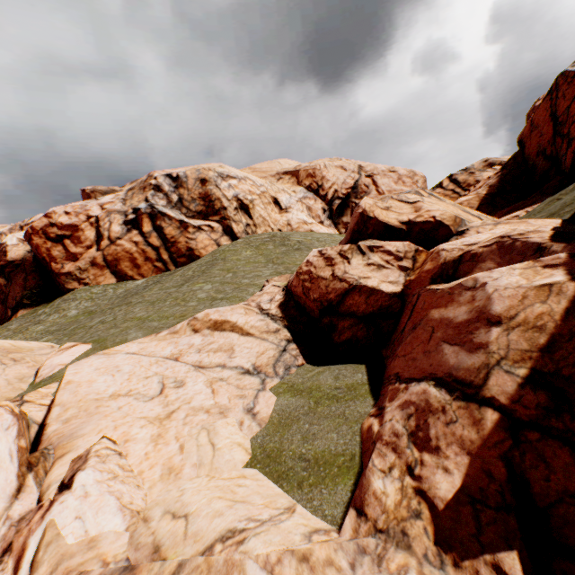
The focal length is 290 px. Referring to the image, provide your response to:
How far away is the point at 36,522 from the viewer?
5.33m

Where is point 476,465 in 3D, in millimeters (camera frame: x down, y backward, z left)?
(2808, -4527, -2978)

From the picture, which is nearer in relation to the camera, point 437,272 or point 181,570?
point 181,570

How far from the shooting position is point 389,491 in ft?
16.2

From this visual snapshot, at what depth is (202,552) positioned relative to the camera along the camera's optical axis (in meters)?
4.71

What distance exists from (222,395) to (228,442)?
2.23 meters

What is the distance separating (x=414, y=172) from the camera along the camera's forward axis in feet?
198

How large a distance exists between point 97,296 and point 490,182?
146ft

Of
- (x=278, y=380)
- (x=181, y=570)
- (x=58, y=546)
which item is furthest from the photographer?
(x=278, y=380)

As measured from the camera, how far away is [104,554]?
16.3ft

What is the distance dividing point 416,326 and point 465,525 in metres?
4.93

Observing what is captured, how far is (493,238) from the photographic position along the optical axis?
8.71 meters

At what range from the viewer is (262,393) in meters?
10.2

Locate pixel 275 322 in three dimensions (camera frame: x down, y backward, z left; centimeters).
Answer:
(167, -1354, 57)

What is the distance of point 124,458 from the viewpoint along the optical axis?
6.89 m

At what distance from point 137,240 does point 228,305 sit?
984 inches

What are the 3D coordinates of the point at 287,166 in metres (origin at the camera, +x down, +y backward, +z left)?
(-25.42, -60.47, 0.09)

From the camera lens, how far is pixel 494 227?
12.9 metres

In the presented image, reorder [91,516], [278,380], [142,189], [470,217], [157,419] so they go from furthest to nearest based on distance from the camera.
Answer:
1. [142,189]
2. [470,217]
3. [278,380]
4. [157,419]
5. [91,516]

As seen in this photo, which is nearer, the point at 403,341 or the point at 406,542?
the point at 406,542

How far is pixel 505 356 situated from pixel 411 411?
2.03 meters

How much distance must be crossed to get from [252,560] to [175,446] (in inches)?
188

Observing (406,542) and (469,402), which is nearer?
(406,542)
